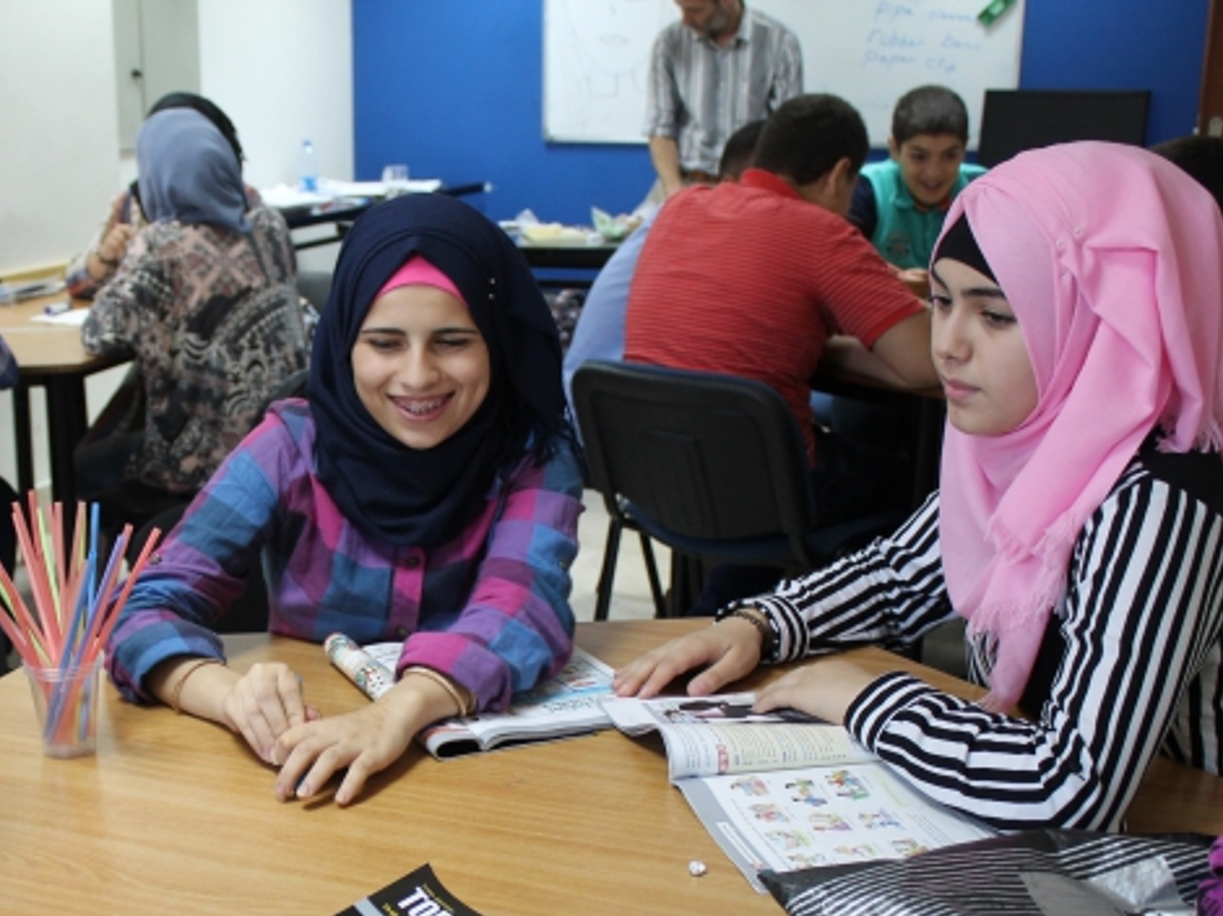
<question>Depth reading at the bundle of straws located at (55,602)?
(1) 0.89 metres
(2) 1.72 metres
(3) 3.30 metres
(4) 0.46 metres</question>
<answer>2</answer>
